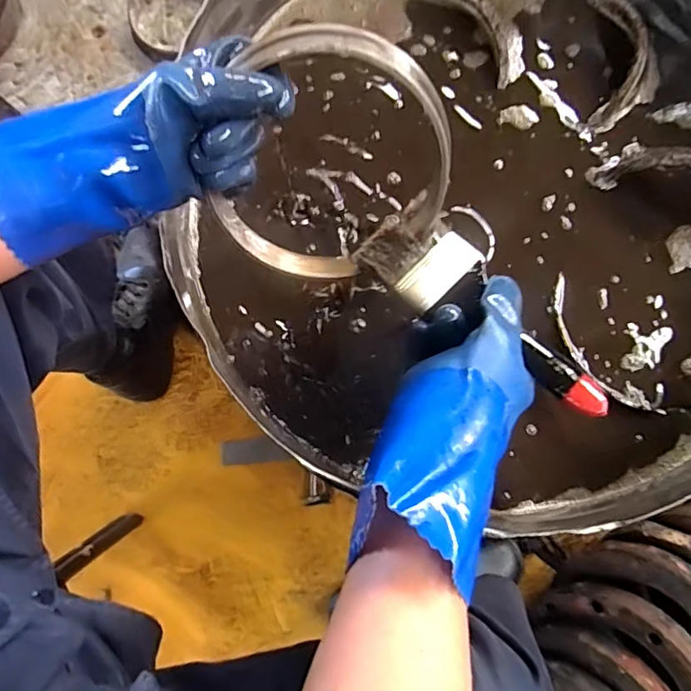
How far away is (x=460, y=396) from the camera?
0.321 metres

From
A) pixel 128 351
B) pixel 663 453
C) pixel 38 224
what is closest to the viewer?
pixel 38 224

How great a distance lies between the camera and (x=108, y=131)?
325mm

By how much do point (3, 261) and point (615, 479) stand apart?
1.592ft

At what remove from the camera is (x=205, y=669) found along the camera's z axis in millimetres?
405

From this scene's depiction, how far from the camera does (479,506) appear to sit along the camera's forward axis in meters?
0.295

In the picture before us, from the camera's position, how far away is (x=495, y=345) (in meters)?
0.344

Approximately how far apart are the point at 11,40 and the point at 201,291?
717 millimetres

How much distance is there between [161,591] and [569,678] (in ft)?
1.736

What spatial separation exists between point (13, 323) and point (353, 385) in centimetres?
26.7

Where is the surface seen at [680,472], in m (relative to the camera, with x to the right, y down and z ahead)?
(0.279, 0.106, 0.453)

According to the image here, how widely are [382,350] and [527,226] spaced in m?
0.179

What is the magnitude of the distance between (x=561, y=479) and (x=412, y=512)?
24.8cm

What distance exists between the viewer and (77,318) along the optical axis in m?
0.489

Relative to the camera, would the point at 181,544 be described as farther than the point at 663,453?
Yes

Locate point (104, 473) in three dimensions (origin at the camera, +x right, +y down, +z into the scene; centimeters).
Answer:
(-34.9, 18.5, 78.8)

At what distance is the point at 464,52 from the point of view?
0.540 metres

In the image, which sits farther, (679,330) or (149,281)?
(149,281)

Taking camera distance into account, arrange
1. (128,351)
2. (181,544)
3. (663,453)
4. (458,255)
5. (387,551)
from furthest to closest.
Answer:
(181,544), (128,351), (663,453), (458,255), (387,551)

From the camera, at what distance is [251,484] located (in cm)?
78.0

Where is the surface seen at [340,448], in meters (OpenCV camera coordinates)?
(-0.004, 0.088, 0.463)

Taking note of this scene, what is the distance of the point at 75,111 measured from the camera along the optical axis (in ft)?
1.088

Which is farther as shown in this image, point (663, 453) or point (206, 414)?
point (206, 414)
